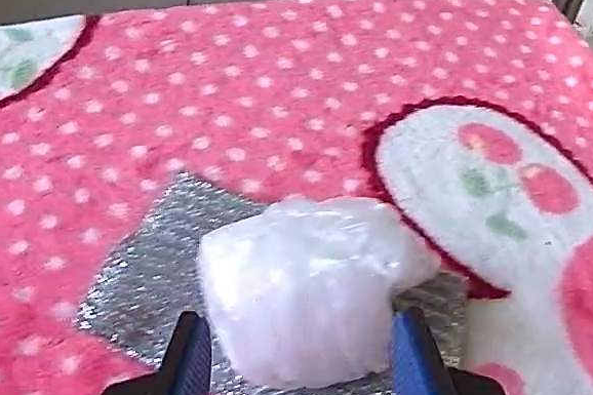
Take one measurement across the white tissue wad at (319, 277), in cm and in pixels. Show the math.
Actual span ≈ 5.8 cm
Opposite edges: (293, 198), (353, 378)
Span in the image = √((353 - 293)² + (378 - 198)²) = 190 px
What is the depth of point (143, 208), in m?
0.25
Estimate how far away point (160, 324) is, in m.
0.20
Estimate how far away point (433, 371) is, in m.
0.10
